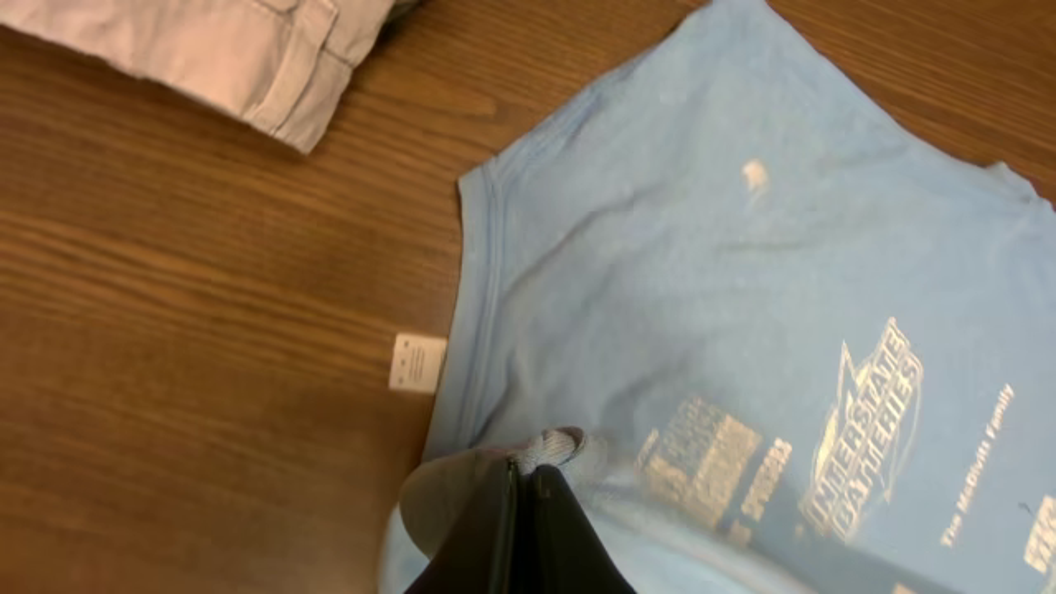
> The small tag at [419, 352] width? Roughly is fine.
My estimate is 1 in.
> Please report the distance between the lens and the small tag at [419, 352]. Roughly is fine.
10 in from the camera.
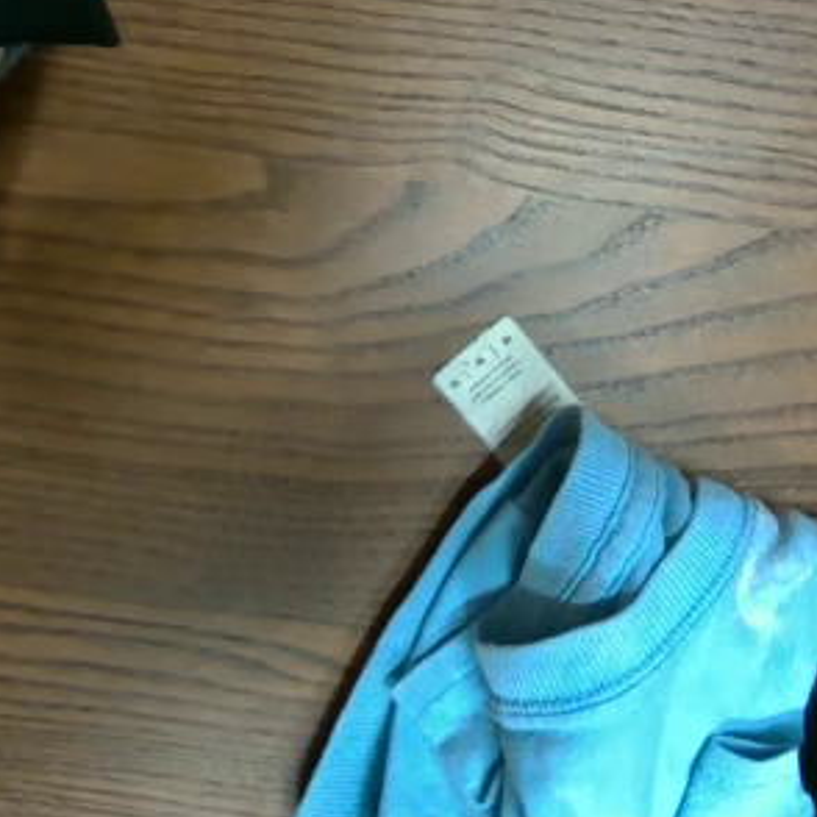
> Please report the distance between the lens and the small tag at [504, 387]. Roughly is fine.
9 in from the camera.
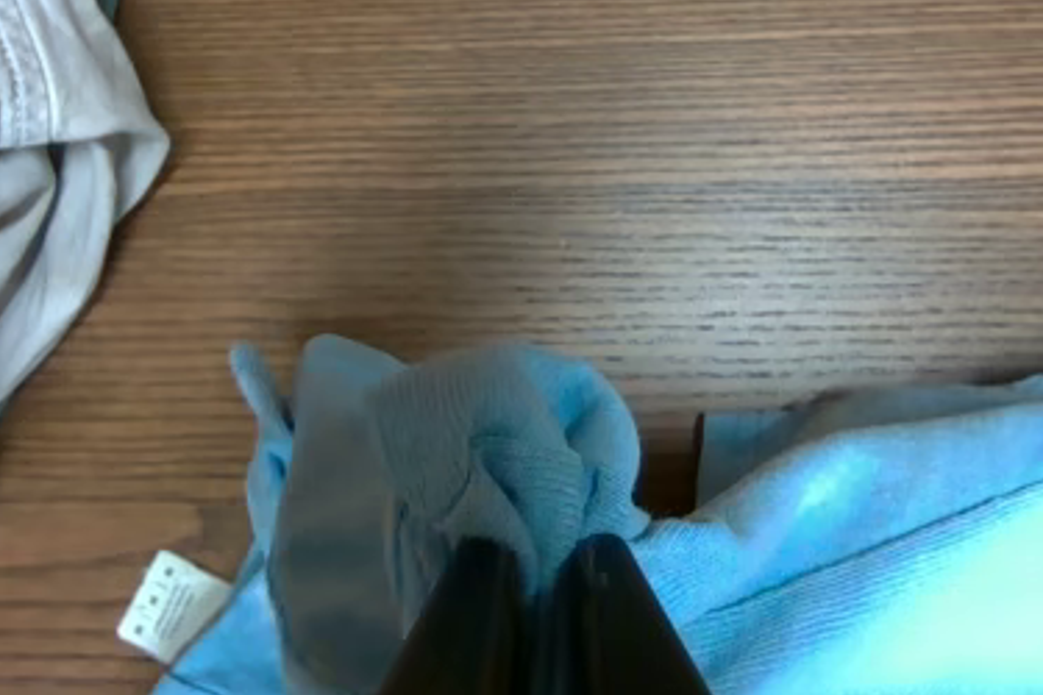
> Please report the distance between the lens and the small tag at [179, 599]. Roughly is fine.
10 in from the camera.
